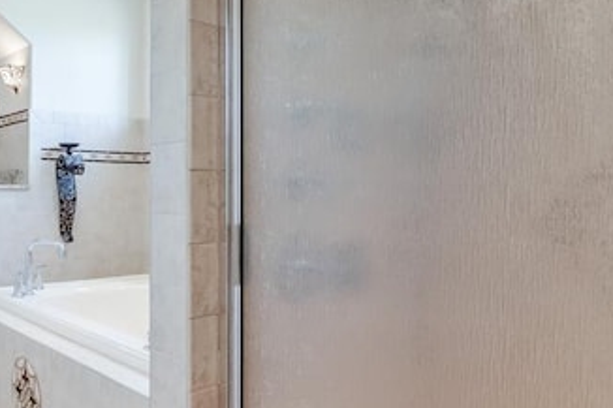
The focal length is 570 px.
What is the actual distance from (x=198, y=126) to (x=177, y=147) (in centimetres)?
7

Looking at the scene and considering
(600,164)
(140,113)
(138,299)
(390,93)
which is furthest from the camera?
(140,113)

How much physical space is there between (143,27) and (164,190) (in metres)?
3.28

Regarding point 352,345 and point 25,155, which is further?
point 25,155

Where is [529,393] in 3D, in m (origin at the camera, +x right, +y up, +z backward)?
(0.29, -0.25, -0.81)

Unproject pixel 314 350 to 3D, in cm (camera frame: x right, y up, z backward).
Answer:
(1, -27, -109)

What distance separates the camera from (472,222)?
848 mm

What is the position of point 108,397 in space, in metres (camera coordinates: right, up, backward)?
(-0.64, -0.62, -1.77)

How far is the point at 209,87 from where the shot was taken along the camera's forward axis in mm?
1234

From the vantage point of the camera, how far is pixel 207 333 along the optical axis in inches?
49.4

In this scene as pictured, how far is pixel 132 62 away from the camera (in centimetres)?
411

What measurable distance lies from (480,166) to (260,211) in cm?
50

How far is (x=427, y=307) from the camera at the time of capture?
2.97ft

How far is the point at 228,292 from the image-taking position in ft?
4.13

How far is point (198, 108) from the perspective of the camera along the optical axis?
1.22m

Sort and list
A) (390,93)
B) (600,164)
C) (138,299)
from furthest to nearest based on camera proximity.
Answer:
1. (138,299)
2. (390,93)
3. (600,164)

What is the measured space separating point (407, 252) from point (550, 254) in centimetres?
21

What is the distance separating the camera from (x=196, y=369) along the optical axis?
1244 mm

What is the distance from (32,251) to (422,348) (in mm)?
3185

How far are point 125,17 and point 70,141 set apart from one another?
1044 mm

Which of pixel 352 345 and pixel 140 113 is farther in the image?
pixel 140 113

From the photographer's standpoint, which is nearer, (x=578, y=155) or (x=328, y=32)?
(x=578, y=155)

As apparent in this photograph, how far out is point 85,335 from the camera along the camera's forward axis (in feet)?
6.94
